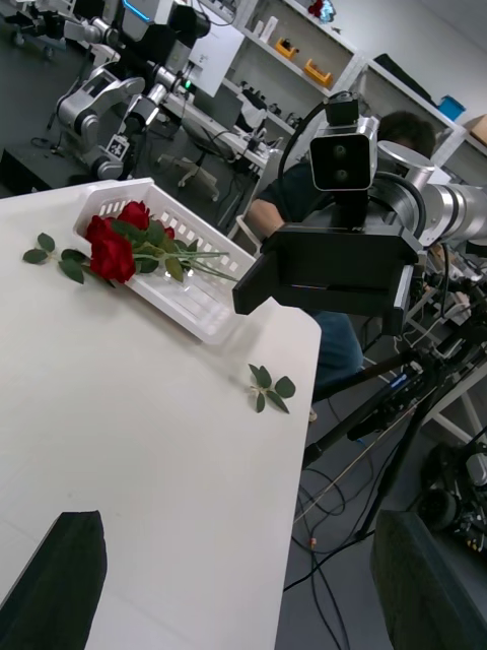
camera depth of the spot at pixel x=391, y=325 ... 0.235 metres.
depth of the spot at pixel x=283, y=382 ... 0.797 metres.
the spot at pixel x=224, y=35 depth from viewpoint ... 2.536 metres.
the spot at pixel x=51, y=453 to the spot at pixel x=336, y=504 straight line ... 1.654 metres.
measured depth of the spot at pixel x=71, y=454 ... 0.461 metres.
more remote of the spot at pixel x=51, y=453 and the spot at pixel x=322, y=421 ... The spot at pixel x=322, y=421.
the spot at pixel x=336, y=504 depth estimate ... 1.812 metres.
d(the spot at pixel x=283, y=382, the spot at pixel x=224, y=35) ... 2.646 metres.
